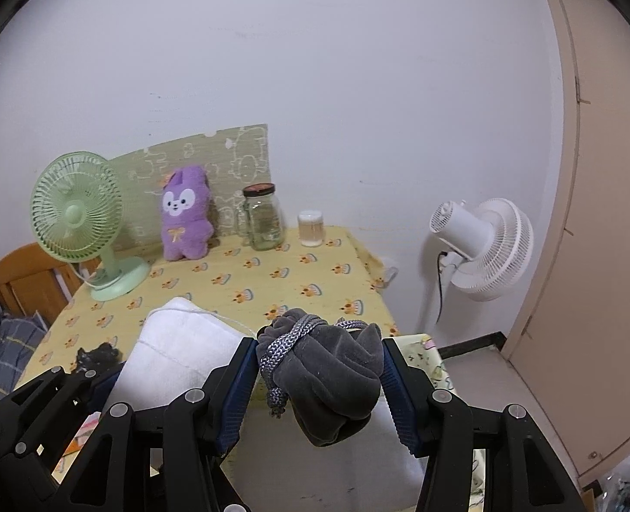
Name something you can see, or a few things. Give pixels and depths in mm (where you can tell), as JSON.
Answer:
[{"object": "wooden chair", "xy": [25, 279]}, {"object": "grey drawstring pouch", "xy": [333, 383], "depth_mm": 87}, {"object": "green desk fan", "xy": [81, 214]}, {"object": "small white cup", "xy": [310, 228], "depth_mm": 581}, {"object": "glass jar", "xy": [263, 218]}, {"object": "yellow tablecloth", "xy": [250, 283], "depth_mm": 476}]

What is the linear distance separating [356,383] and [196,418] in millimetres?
56

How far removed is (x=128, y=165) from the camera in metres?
0.551

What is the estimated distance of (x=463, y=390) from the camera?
36.63 inches

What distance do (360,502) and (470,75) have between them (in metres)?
0.922

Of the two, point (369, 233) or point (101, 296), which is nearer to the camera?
point (101, 296)

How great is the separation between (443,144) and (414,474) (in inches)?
29.17

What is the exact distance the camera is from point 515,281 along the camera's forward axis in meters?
0.488

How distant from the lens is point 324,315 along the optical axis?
38.8 centimetres

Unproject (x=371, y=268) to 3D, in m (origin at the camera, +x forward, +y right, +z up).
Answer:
(0.745, 0.159, -0.034)

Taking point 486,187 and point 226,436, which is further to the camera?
point 486,187

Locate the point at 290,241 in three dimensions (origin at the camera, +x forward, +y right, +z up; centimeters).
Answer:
(63.0, -5.8, 3.4)

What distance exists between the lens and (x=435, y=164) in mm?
663

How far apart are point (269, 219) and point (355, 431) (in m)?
0.514

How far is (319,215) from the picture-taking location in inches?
22.75

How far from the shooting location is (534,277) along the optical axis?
85.3cm

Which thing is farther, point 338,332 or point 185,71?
point 185,71

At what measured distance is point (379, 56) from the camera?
0.514m
